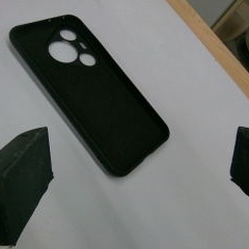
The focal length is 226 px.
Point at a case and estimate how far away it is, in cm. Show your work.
Location: (94, 88)
Edge pixels: (41, 21), (144, 158)
Apparent span = √((144 - 41)² + (158 - 21)²) = 171 px
Physical span ≈ 17.0 cm
Distance from the camera = focal length · physical span / apparent span = 226 · 17.0 / 171 = 22.5 cm
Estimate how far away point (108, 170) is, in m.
0.19
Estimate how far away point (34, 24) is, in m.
0.22
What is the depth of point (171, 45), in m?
0.30
